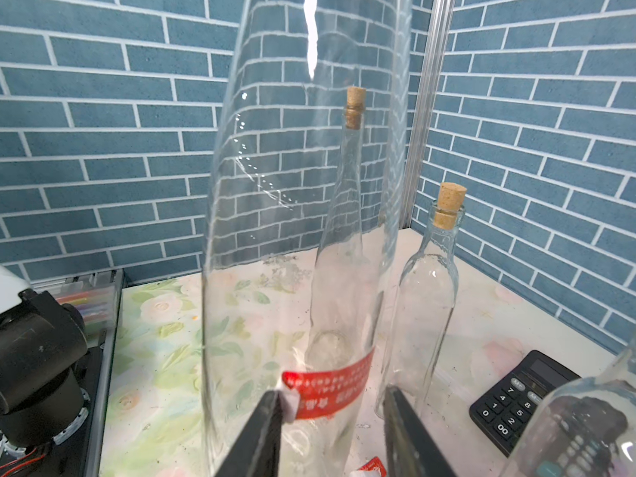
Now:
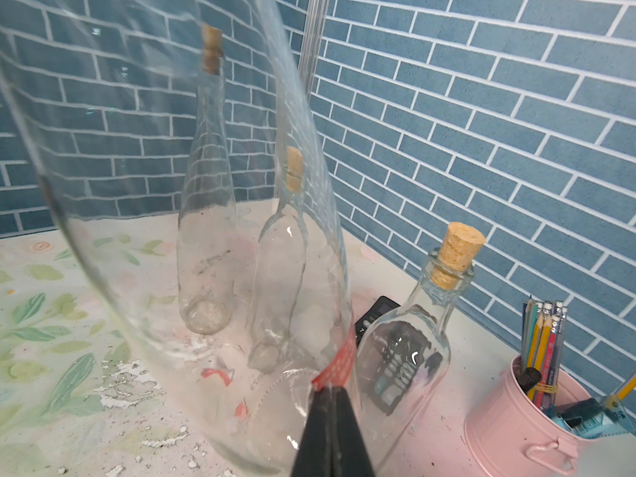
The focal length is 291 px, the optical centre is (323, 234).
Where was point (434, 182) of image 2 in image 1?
[597, 210]
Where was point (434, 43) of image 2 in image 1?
[585, 51]
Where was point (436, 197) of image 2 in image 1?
[602, 228]
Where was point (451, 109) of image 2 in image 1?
[617, 120]
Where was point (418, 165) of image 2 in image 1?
[571, 191]
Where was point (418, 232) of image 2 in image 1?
[575, 271]
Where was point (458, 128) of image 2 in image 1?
[632, 142]
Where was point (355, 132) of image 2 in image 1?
[482, 161]
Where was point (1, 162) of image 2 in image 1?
[191, 217]
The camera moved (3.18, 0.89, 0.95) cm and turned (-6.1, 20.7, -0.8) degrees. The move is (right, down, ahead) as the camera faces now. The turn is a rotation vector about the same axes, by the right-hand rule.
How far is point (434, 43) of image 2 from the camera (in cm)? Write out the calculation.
Same point in image 1: (585, 51)
Lens distortion: small, but non-square pixels can throw off triangulation
Depth by eye ≈ 56.5 cm
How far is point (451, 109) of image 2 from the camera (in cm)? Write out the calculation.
Same point in image 1: (617, 120)
Lens distortion: small, but non-square pixels can throw off triangulation
Depth by eye ≈ 57.0 cm
